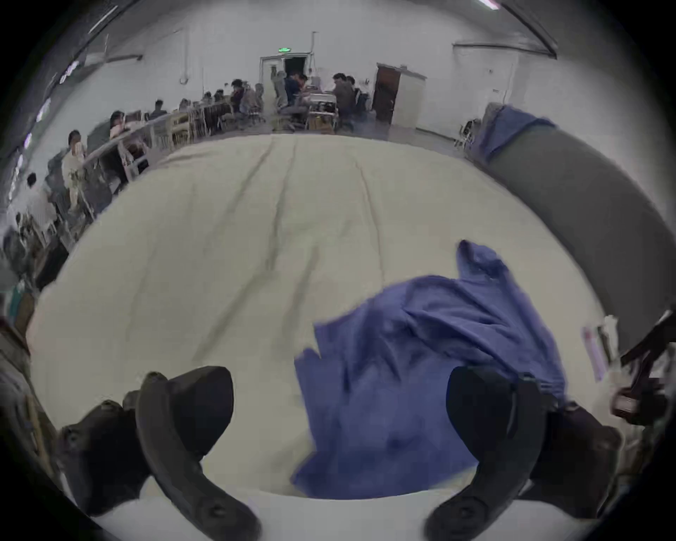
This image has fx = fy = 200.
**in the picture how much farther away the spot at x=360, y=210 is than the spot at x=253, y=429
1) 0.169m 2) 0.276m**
2) 0.276m

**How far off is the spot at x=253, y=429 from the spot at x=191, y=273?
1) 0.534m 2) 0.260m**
2) 0.260m

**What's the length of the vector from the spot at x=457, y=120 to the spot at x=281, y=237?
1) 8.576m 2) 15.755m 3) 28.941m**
1) 8.576m

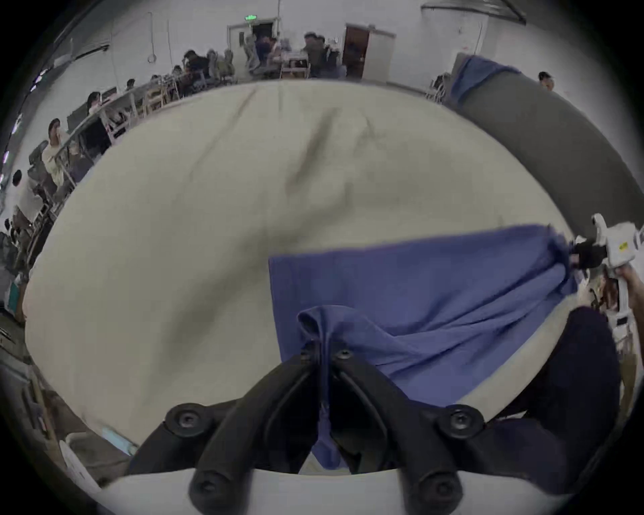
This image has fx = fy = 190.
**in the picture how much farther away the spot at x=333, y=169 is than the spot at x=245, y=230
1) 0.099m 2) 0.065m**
2) 0.065m

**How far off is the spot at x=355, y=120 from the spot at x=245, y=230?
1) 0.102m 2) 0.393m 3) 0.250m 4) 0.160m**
2) 0.393m

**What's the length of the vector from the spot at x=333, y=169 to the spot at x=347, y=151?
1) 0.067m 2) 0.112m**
1) 0.067m

